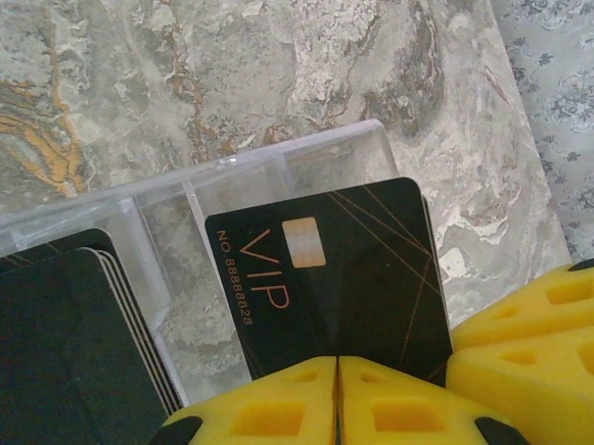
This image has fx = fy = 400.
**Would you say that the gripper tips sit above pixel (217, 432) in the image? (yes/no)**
Yes.

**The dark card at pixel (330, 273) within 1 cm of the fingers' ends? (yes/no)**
No.

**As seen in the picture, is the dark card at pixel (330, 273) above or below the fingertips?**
Above.

